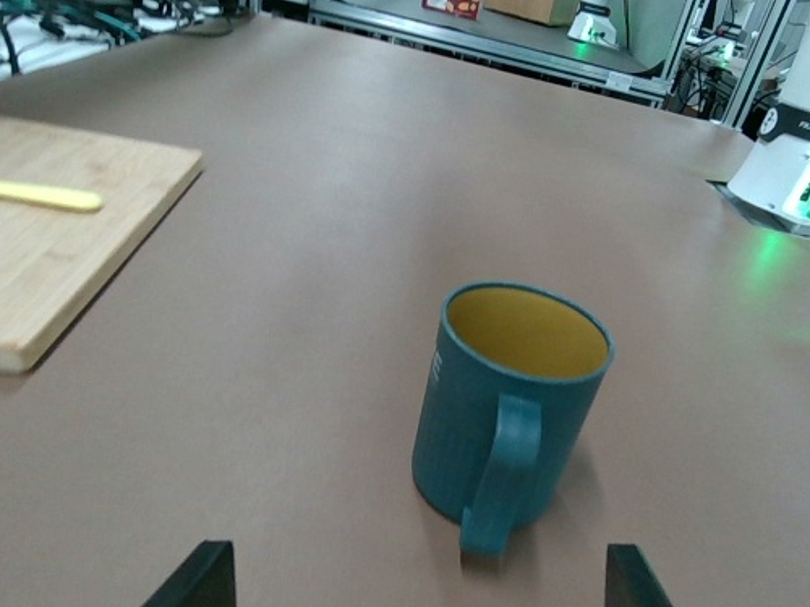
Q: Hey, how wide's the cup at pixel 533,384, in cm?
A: 7.1 centimetres
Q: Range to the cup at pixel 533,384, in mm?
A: 251 millimetres
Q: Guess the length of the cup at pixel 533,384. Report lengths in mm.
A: 118 millimetres
